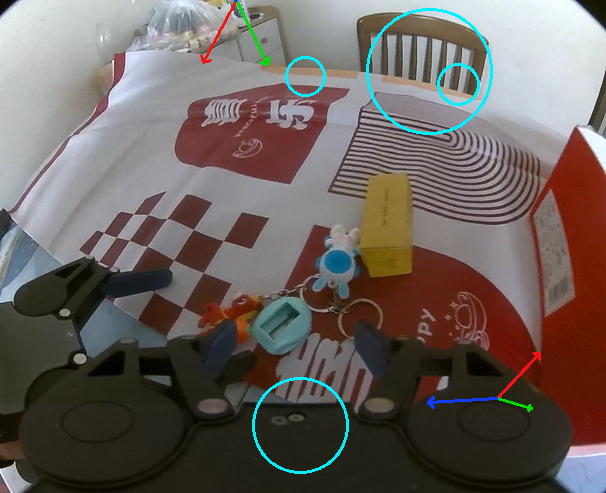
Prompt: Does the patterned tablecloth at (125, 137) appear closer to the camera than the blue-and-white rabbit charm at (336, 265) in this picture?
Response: no

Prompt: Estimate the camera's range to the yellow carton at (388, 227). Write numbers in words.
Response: eighteen centimetres

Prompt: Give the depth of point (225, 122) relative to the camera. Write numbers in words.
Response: thirty-four centimetres

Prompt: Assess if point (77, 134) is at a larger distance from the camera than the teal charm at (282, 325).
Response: yes

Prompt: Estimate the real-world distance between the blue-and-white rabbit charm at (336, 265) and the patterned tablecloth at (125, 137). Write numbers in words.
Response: forty-three centimetres

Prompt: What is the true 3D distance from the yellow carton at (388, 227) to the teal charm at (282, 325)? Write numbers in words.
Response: nine centimetres

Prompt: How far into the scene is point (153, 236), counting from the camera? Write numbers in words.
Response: twenty-four centimetres

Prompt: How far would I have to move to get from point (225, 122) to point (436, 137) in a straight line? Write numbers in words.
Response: twenty-six centimetres

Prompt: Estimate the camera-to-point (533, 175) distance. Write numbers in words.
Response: twenty-one centimetres

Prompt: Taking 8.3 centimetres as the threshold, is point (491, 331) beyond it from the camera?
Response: yes

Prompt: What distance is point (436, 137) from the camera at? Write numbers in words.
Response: twenty-six centimetres

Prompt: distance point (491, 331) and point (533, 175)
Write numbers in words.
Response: nineteen centimetres

